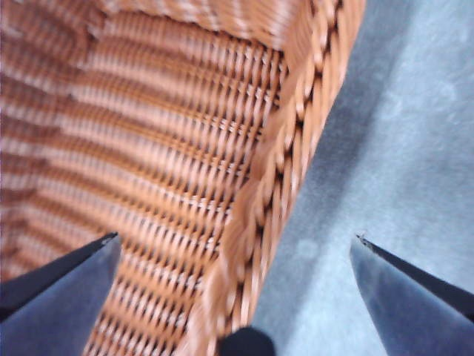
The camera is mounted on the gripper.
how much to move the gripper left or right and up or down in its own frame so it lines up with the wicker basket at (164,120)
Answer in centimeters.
Left: 4.8 cm and up: 3.1 cm
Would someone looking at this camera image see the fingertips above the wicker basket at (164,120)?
No
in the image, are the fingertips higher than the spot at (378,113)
No
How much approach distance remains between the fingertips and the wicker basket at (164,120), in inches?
3.4 in
